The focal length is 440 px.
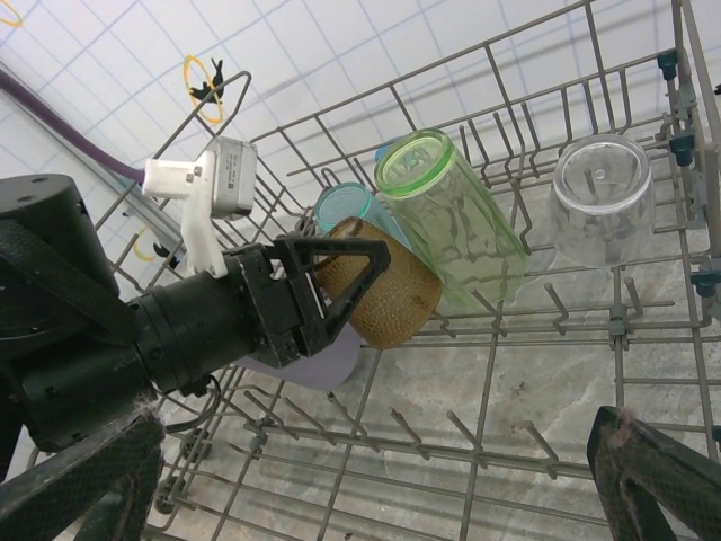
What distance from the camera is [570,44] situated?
47.6 centimetres

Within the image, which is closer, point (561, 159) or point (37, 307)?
point (37, 307)

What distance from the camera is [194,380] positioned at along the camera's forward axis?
0.785 feet

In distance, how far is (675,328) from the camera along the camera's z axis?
31.9 centimetres

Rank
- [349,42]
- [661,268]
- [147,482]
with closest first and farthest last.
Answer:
[147,482], [661,268], [349,42]

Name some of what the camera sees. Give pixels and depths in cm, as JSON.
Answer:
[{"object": "lavender cup", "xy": [328, 361], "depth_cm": 39.5}]

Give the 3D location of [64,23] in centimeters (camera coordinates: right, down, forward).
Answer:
(-43.7, -36.1, 63.5)

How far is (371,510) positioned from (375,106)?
1.597 feet

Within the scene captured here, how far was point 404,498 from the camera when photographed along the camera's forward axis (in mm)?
344

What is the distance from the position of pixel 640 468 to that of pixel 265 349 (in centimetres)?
19.7

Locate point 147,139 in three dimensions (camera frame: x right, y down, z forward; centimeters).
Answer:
(-38.7, -23.4, 77.7)

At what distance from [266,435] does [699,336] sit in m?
0.387

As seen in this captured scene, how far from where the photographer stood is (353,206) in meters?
0.391

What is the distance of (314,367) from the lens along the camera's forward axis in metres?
0.389

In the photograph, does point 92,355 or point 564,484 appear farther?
point 564,484

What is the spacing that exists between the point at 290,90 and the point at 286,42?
68 mm

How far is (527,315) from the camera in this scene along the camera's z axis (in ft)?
1.287

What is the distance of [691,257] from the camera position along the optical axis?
33.7 cm
